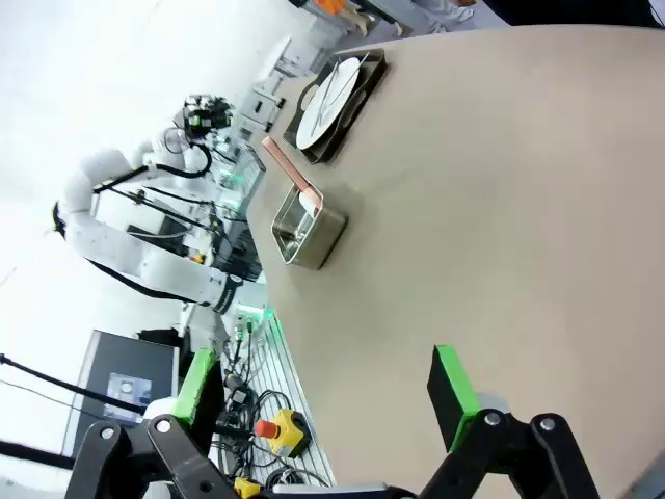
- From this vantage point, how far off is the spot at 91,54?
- 132.8 inches
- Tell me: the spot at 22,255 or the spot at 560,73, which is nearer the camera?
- The spot at 560,73
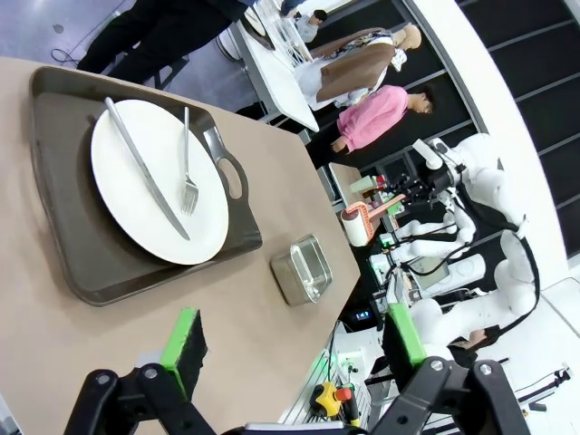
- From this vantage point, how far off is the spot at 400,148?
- 164.5 inches
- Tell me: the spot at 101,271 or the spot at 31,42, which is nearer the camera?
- The spot at 101,271
